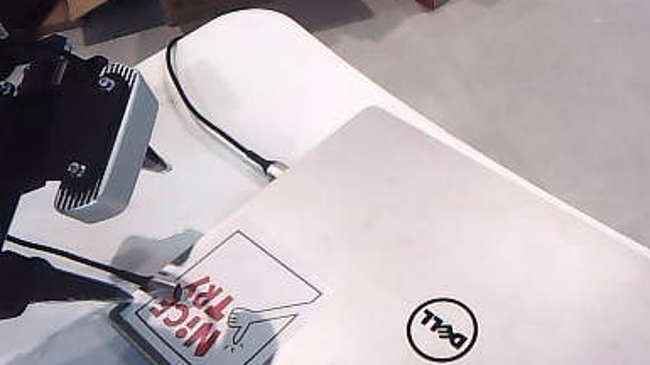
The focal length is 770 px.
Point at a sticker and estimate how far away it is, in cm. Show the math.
Position in the image: (243, 301)
Endpoints: (170, 362), (275, 257)
Size in the image = sqrt((275 - 170)**2 + (362 - 257)**2) = 148 px
True size ~ 8.3 cm
Distance = focal length * true size / size in the image = 770 * 8.3 / 148 = 43.2 cm
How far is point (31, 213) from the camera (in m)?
0.533
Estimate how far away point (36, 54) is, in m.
0.441
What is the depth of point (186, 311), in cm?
44.9
